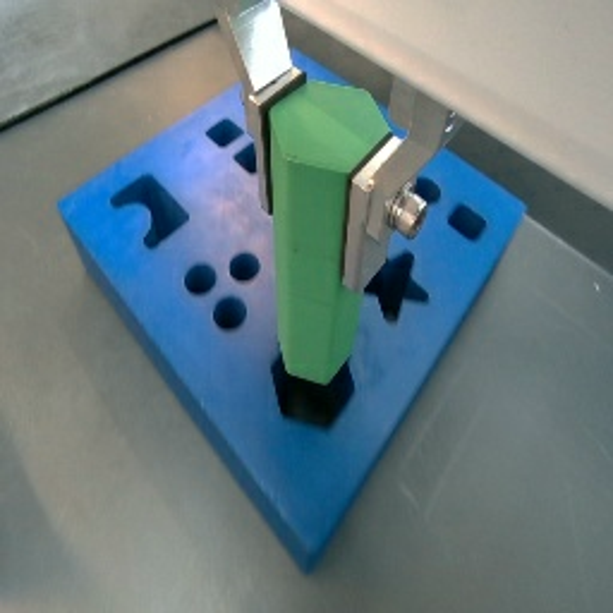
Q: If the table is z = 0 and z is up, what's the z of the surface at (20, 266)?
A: Its height is 0.0 centimeters.
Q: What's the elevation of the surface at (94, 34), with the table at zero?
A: It's 2.5 centimeters up.
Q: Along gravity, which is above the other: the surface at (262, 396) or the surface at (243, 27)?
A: It's the surface at (243, 27).
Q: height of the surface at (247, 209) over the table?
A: It's 4.9 centimeters up.
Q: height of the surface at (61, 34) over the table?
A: It's 3.1 centimeters up.
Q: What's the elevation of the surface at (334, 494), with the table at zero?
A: Its height is 4.8 centimeters.
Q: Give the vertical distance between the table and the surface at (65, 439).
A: It's 0.0 centimeters up.
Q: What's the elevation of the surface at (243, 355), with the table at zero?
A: Its height is 4.9 centimeters.
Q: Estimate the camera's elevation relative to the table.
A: It's 21.9 centimeters up.
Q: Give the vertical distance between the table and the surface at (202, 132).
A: Its height is 4.9 centimeters.
